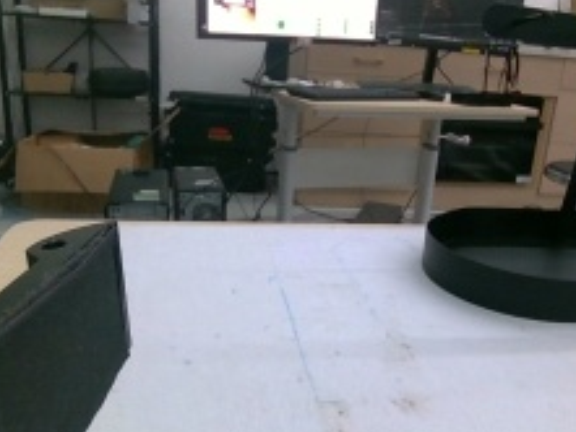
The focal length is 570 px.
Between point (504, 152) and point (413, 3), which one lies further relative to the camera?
point (504, 152)

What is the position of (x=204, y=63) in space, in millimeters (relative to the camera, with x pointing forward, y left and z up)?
(3166, 456, 843)

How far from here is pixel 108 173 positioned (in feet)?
8.271

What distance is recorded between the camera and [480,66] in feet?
8.411

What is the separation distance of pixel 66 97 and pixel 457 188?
2128 mm

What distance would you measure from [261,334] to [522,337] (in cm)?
15.8

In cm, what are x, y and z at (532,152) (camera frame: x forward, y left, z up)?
(277.6, -123.2, 32.1)

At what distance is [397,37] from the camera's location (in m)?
1.984

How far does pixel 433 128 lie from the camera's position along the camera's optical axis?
2.132 meters

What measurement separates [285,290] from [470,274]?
12.5 cm

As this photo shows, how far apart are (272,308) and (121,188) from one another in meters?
1.399

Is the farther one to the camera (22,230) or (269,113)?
(269,113)

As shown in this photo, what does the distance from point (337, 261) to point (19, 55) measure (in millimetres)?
3159

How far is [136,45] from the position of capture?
3156mm

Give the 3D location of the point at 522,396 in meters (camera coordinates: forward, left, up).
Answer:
(0.278, -0.118, -0.091)

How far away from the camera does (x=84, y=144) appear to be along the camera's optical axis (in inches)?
102.10

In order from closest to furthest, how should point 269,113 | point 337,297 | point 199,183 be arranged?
point 337,297
point 199,183
point 269,113

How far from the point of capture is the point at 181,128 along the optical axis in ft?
9.202

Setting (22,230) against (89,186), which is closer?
(22,230)

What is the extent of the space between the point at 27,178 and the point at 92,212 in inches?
12.03

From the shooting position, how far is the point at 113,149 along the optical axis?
8.198 feet

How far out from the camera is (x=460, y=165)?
280.7 centimetres

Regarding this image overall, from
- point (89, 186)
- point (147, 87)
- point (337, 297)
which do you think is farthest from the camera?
point (147, 87)
